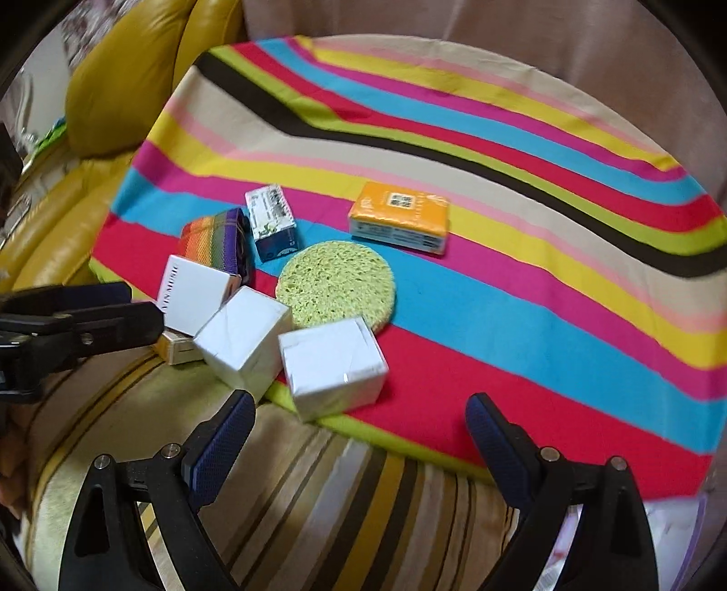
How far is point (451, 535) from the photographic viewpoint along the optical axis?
0.313ft

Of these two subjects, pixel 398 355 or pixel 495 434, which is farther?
pixel 398 355

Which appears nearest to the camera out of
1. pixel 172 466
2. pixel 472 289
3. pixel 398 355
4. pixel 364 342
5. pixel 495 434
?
pixel 172 466

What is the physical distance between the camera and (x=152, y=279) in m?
0.198

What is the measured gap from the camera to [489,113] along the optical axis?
35.8 centimetres

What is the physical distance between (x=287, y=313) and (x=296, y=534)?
4.11 inches

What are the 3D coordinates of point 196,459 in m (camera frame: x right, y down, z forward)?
(-0.047, 0.042, 0.064)

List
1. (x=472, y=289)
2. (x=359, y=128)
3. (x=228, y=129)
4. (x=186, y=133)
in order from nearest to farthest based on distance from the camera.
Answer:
(x=472, y=289)
(x=186, y=133)
(x=228, y=129)
(x=359, y=128)

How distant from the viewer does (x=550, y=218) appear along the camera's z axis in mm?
247

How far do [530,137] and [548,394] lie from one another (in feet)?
1.424

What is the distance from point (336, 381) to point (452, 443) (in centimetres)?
7.7

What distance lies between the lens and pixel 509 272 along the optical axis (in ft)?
0.662

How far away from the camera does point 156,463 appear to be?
0.192 ft

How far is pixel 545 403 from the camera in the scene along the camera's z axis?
0.477ft

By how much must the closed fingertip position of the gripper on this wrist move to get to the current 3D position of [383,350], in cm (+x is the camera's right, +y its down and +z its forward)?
(1.4, -1.5, 3.8)

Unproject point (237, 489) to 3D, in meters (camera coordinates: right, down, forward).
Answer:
(-0.052, 0.075, 0.095)

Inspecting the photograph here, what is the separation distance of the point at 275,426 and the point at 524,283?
8.06 inches

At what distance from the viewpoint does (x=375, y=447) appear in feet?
0.447

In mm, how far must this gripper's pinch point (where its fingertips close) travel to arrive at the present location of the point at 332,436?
32

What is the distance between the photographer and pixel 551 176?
302mm

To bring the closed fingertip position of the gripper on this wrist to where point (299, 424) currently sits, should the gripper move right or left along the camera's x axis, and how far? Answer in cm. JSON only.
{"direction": "left", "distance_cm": 3.2}

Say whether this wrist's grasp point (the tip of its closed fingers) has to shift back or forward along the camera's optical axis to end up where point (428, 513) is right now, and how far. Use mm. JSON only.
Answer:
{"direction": "back", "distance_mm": 25}

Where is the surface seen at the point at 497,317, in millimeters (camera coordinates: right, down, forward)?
(97, 2, 179)

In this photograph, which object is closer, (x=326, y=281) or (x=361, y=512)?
(x=361, y=512)

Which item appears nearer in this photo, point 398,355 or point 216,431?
point 216,431

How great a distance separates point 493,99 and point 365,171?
0.339 meters

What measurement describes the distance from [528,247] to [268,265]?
227mm
